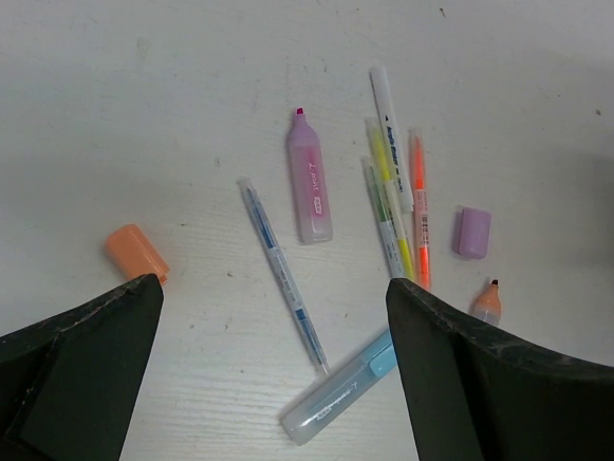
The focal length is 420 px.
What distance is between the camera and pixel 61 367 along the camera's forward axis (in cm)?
8.4

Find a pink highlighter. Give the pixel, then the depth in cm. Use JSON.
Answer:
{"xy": [308, 187], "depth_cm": 30.6}

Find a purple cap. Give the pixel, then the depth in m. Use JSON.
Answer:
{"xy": [471, 233], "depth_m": 0.350}

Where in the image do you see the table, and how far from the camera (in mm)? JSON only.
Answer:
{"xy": [115, 88], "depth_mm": 278}

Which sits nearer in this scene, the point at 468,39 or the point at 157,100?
the point at 157,100

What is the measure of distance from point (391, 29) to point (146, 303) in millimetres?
331

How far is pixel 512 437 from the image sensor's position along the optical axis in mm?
68

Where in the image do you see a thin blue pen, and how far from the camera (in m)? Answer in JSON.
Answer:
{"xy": [282, 273], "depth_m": 0.301}

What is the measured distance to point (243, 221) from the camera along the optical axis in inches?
11.73

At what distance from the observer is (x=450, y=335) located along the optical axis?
94mm

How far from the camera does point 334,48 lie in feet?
1.129

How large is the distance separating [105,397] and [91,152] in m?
0.209

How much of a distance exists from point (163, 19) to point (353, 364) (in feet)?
0.945

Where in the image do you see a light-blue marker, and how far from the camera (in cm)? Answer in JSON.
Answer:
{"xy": [339, 399], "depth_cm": 29.6}

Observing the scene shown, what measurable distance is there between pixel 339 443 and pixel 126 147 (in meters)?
0.260

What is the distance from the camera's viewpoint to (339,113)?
0.338m

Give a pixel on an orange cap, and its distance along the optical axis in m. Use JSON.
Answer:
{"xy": [136, 252], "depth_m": 0.255}

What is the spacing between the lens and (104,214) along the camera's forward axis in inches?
10.44

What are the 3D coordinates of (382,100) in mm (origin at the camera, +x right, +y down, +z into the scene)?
(62, -108, 351)

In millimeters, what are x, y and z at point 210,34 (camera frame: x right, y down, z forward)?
(-72, -146, 307)

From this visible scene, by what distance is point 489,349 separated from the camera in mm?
83

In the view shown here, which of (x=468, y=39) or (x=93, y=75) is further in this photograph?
(x=468, y=39)
